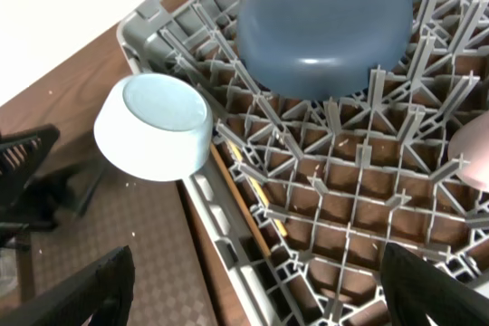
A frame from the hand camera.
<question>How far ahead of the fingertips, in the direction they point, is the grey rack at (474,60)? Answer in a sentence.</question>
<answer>I'd say 268 mm.</answer>
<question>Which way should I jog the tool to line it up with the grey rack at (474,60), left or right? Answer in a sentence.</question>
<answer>The answer is right.</answer>
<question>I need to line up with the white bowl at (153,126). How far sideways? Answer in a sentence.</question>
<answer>It comes to 93 mm to the left.</answer>
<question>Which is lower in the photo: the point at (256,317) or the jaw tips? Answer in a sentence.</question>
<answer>In the photo, the point at (256,317) appears lower than the jaw tips.</answer>
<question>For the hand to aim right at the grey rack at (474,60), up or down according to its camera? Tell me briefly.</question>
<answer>Up, in the image.</answer>
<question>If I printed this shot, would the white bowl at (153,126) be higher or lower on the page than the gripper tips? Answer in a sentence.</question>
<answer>In the shot, the white bowl at (153,126) appears higher than the gripper tips.</answer>
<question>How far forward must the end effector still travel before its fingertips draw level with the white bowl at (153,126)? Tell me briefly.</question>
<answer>About 174 mm, forward only.</answer>
